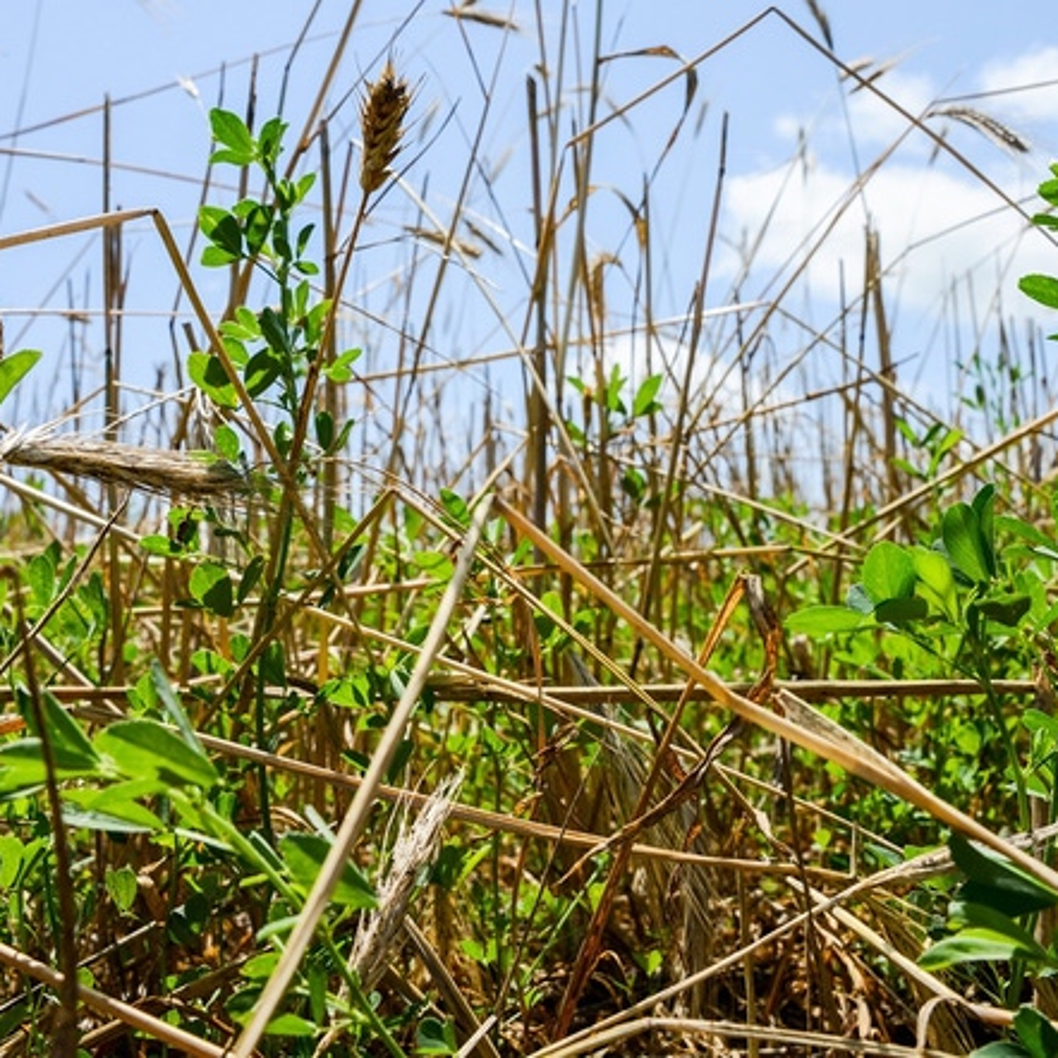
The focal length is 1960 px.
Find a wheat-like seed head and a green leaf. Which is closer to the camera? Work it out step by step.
Wheat-like seed head: pixel (384, 128), depth ≈ 65.5 cm
Green leaf: pixel (975, 949), depth ≈ 48.6 cm
Depths: 48.6 < 65.5
Answer: green leaf
